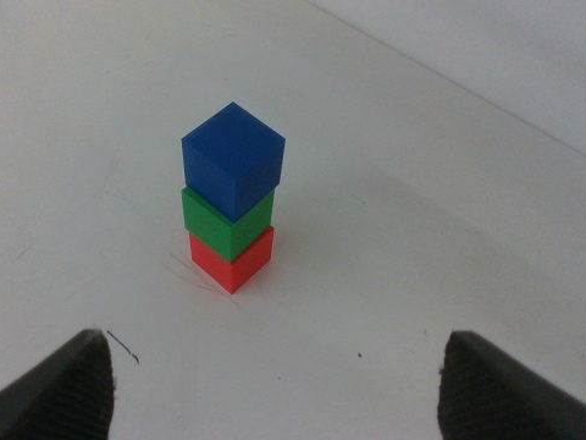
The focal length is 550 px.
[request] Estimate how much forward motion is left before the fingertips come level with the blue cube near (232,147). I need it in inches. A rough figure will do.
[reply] 10 inches more.
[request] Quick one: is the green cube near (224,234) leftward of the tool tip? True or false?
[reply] true
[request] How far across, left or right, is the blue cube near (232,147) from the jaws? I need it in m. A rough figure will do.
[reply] 0.02 metres left, approximately.
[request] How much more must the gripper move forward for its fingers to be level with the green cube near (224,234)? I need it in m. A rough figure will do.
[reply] Approximately 0.28 metres.
